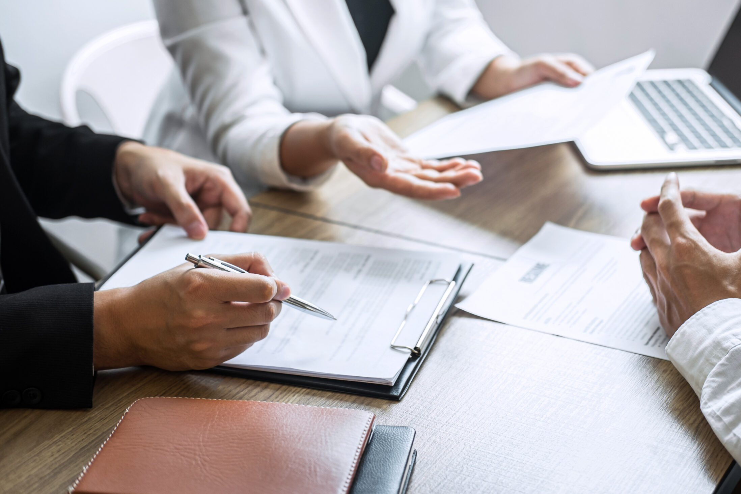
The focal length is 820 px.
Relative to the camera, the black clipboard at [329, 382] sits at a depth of 59.2 cm.
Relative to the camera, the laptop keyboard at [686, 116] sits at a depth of 97.9 cm.
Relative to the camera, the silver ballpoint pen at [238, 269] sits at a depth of 60.0 cm.
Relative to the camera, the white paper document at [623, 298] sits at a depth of 67.5 cm.
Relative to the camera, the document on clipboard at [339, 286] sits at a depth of 68.4 cm.
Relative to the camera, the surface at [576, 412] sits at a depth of 56.4 cm.
